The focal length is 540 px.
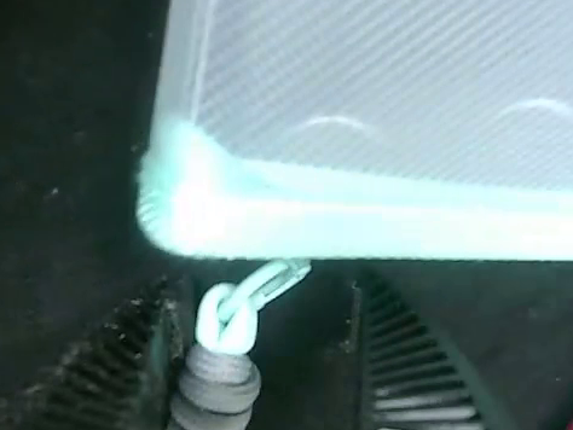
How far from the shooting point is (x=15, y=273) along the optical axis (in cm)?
10.7

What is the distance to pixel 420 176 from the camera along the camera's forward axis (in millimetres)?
114

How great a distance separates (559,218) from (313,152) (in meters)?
0.060

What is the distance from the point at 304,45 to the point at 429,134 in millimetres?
31

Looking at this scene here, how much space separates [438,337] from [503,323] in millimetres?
42

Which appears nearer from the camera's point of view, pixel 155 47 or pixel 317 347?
pixel 155 47

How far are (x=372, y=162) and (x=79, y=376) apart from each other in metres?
0.068

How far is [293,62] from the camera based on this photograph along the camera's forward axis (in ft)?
0.340

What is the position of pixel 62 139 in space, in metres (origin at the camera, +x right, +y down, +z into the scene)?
(-0.041, -0.014, 0.098)

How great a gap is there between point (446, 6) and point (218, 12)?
0.043 metres

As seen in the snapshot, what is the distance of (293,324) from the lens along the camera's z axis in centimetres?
12.6

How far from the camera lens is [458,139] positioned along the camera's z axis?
115mm

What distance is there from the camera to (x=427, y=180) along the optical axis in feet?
0.374

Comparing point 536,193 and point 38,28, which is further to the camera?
point 536,193

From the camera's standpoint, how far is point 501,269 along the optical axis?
12.9 centimetres

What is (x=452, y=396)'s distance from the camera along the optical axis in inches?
3.44

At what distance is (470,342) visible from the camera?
134 mm

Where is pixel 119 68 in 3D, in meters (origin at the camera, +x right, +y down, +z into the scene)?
(-0.030, -0.026, 0.096)

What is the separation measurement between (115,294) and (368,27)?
0.073 metres

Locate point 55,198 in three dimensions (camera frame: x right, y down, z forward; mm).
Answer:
(-44, -3, 102)
